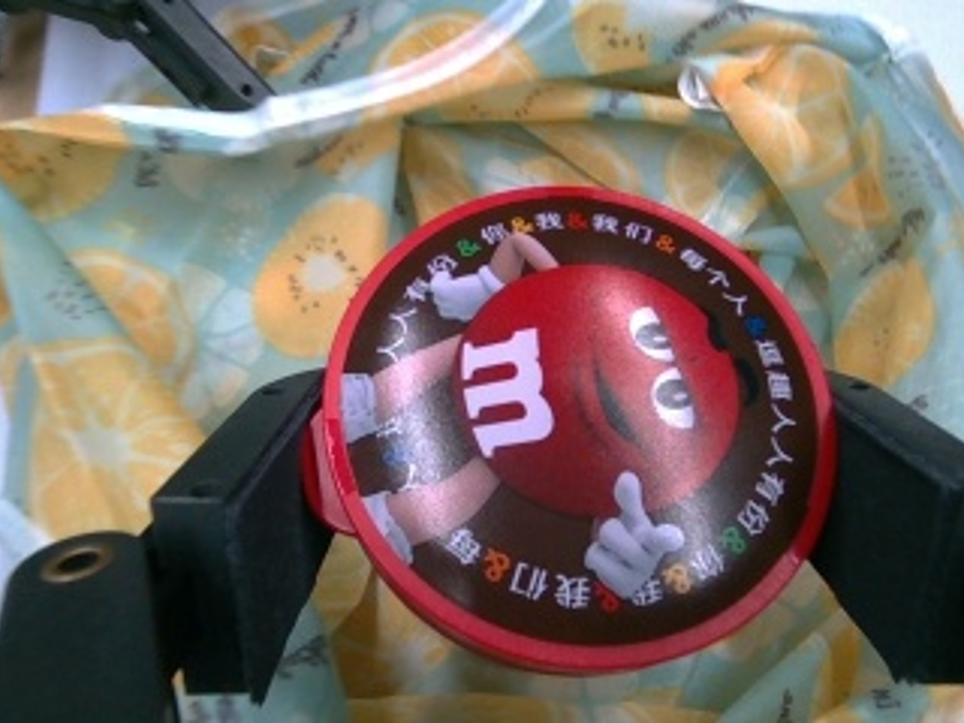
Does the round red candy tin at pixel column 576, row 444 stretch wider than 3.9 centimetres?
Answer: yes
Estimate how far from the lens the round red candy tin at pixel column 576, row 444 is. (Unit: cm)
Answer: approx. 8.0 centimetres
